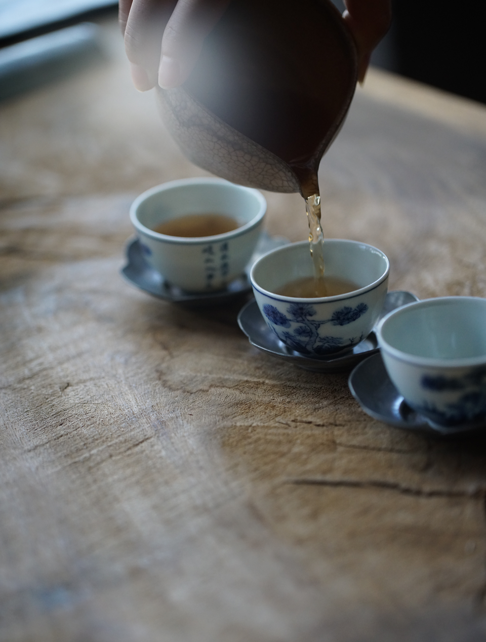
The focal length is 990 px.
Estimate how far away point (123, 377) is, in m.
0.51
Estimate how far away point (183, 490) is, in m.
0.43
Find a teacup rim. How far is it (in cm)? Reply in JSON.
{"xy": [320, 298], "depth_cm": 45.9}
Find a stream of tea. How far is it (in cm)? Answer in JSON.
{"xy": [318, 261], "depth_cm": 50.7}
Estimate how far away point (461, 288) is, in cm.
54.3
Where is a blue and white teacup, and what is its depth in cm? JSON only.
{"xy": [322, 312], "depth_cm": 46.3}
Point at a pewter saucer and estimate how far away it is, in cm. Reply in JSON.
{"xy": [313, 363], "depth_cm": 47.7}
